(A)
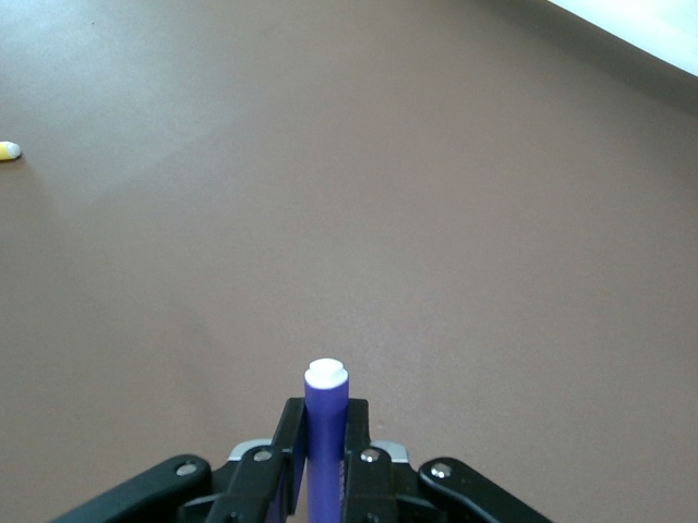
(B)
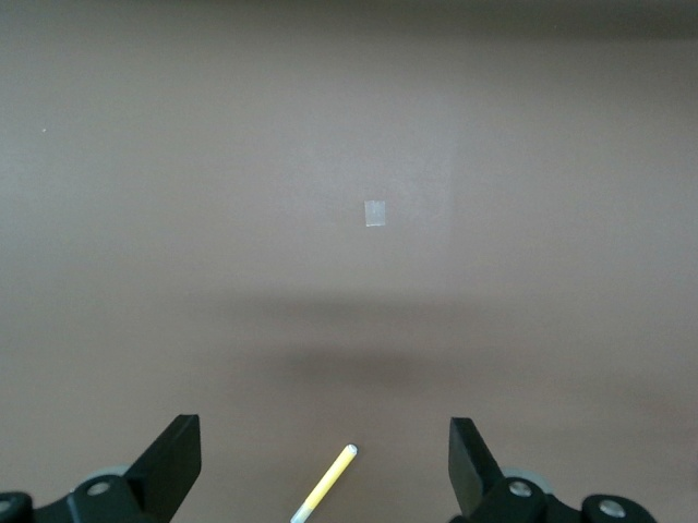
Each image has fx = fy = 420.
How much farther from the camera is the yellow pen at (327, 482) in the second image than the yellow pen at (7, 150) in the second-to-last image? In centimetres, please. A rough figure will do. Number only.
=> 13
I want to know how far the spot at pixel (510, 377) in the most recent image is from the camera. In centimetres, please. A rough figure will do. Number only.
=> 52
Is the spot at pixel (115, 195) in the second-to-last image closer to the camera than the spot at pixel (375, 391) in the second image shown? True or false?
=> True.
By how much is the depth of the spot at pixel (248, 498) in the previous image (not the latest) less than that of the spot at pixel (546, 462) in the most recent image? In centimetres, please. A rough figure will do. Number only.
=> 44
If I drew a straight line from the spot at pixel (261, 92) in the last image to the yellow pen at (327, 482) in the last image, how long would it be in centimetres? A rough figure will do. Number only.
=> 49
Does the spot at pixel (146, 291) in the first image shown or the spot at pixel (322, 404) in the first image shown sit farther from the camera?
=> spot at pixel (146, 291) in the first image shown
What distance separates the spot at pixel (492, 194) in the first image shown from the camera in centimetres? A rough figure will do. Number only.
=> 37
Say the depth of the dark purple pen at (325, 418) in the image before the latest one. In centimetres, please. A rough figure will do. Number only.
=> 15
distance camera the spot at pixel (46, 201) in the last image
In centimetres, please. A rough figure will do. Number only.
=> 53
